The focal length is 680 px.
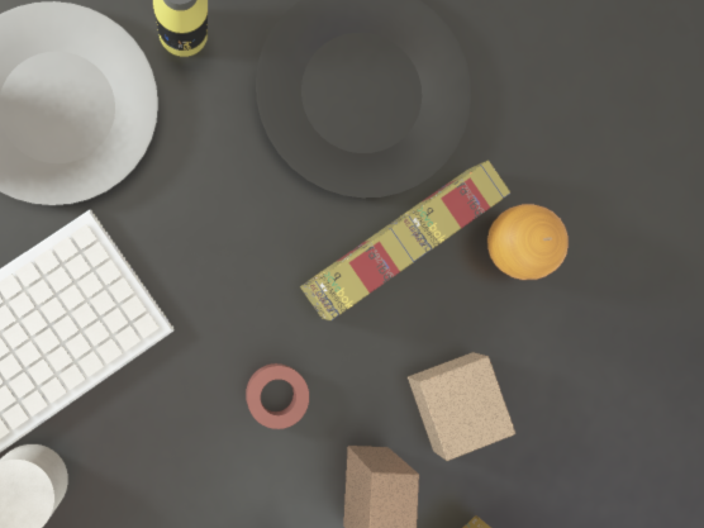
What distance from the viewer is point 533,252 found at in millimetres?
605

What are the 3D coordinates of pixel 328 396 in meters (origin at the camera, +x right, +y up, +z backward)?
(-0.022, -0.122, -0.624)

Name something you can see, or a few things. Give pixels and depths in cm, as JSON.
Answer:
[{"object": "box", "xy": [381, 507], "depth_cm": 53.7}, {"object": "bottle", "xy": [181, 12], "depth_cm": 52.7}]

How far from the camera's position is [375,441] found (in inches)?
24.87

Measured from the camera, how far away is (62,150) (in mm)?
577

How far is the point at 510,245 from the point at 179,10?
0.34 m

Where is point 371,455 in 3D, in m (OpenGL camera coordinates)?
(0.016, -0.165, -0.595)

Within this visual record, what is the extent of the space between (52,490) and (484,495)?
38.4 cm

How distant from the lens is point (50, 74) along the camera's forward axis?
1.893 ft

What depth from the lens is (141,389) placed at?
58.8 centimetres

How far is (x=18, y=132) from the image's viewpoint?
0.57 metres

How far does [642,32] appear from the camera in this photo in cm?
70.5

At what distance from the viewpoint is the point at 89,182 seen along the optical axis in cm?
57.0
